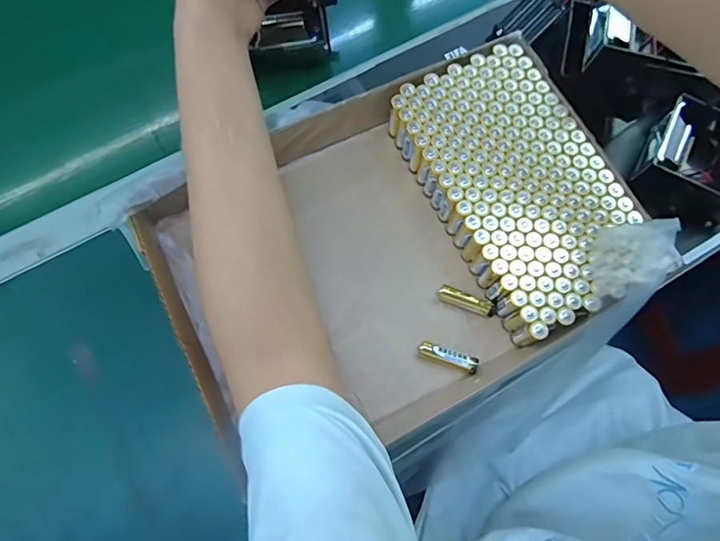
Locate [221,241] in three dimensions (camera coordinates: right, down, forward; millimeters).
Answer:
(-95, -20, 323)

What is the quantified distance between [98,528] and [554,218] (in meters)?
0.613

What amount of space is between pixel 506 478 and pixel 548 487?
3.8 centimetres

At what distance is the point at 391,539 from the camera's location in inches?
10.02

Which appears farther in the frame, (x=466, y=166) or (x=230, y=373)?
(x=466, y=166)

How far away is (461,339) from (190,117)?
0.895 feet

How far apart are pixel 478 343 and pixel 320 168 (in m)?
0.215

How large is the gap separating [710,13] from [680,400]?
1.023 metres

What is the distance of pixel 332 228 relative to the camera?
0.426m

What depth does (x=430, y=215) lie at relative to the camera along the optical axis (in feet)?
1.414

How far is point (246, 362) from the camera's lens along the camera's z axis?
12.57 inches

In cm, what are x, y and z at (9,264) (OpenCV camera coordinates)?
(-30.9, -0.5, 41.5)

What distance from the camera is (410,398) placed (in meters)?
0.384

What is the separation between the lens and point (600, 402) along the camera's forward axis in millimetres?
443

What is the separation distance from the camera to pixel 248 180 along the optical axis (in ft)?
1.108

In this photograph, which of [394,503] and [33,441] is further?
[33,441]

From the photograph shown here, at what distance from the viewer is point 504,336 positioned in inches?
15.79

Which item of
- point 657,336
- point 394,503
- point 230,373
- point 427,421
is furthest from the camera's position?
point 657,336

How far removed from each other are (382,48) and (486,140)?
0.659 meters

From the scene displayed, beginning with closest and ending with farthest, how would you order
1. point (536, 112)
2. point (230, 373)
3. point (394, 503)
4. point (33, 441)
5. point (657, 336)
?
point (394, 503) < point (230, 373) < point (536, 112) < point (33, 441) < point (657, 336)

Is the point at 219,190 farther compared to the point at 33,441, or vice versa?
the point at 33,441

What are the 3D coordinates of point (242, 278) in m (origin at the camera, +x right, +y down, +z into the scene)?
(-0.082, 0.005, 0.326)

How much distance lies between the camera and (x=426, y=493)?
1.474 feet
